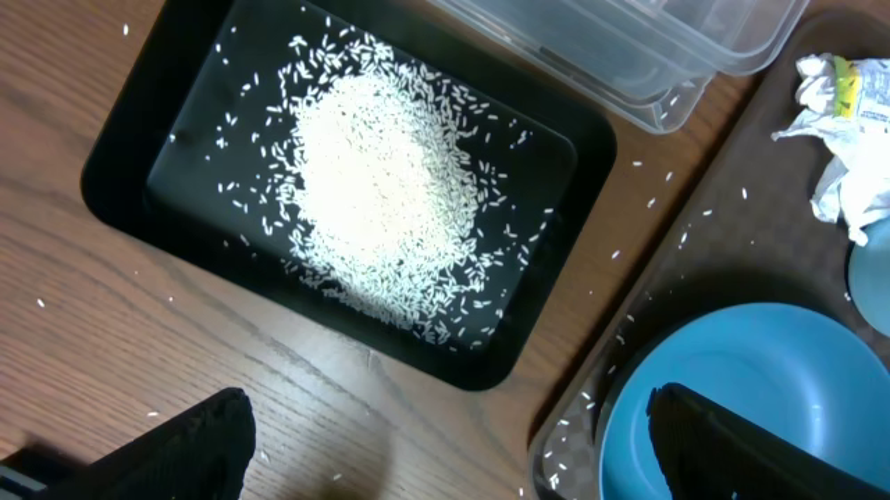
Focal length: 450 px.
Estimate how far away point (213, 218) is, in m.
0.291
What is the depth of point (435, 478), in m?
0.313
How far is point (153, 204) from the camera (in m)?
0.288
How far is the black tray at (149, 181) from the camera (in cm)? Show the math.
Physical size ~ 27.8 cm
Opposite edges: (138, 60), (565, 259)
Size in the image = sqrt((565 - 138)**2 + (259 - 60)**2) = 471 px
Distance from the camera = focal length * physical size / size in the image = 450 * 27.8 / 471 = 26.6 cm
